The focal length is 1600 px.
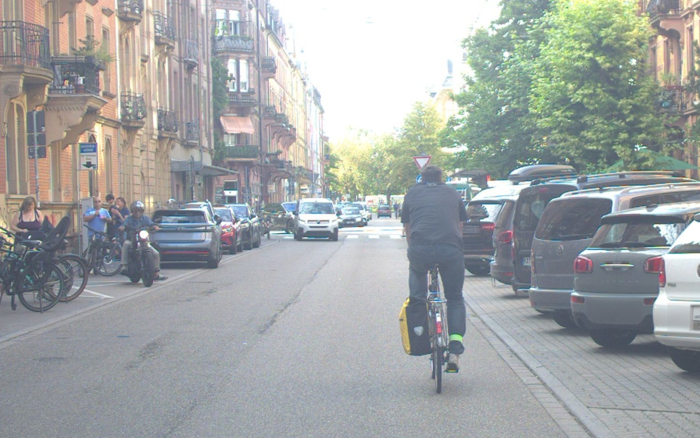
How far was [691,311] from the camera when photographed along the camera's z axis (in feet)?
42.4

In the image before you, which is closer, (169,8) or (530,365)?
(530,365)

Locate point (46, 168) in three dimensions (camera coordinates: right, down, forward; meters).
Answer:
(-7.21, -1.18, 38.03)

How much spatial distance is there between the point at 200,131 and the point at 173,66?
6.29 metres

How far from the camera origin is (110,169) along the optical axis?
4292cm

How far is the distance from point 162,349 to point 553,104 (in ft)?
135

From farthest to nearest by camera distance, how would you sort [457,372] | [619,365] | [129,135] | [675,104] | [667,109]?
[675,104] → [667,109] → [129,135] → [619,365] → [457,372]

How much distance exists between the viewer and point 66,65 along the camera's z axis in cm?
4025

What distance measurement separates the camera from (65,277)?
2253 cm

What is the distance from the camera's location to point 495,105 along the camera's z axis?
7468 cm

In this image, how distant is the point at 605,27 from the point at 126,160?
16.7 metres

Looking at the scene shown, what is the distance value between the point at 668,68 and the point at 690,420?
57453 millimetres

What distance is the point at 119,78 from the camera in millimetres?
49932

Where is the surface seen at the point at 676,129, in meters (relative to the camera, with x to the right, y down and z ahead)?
(11.30, -3.08, 55.14)

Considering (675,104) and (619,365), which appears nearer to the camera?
(619,365)

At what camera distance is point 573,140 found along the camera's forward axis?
62026mm

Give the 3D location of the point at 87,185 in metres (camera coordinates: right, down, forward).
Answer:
(-7.07, -0.91, 43.23)

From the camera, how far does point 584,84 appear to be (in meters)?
55.4

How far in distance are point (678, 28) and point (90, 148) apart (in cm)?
2781

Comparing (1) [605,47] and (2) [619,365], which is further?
(1) [605,47]

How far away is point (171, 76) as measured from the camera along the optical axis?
61.7 meters

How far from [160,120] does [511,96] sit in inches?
643

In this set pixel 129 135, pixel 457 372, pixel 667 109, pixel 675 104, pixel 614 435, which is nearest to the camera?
pixel 614 435
